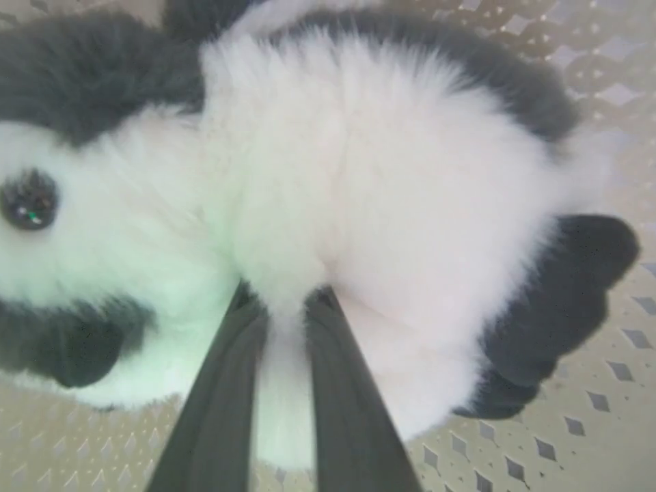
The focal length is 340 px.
Can you see whether the surface at (143, 426) or the surface at (654, 422) is farther from the camera? Answer in a sentence.
The surface at (143, 426) is farther.
Find the depth of the surface at (3, 467). (Unit: centimetres) Answer in a sentence.
Its depth is about 12.4 cm.
Using depth, how far is the surface at (30, 451) from the surface at (143, 426), in centimetres? Answer in a sentence.
I'd say 4.9 cm.
Does the gap between the lens and the surface at (30, 451) exceed 6 cm?
Yep
If I drew a straight line from the surface at (654, 422) to the surface at (3, 467), how long would it be, in centimetres? Tell me briefly.
Just about 24.6 cm.
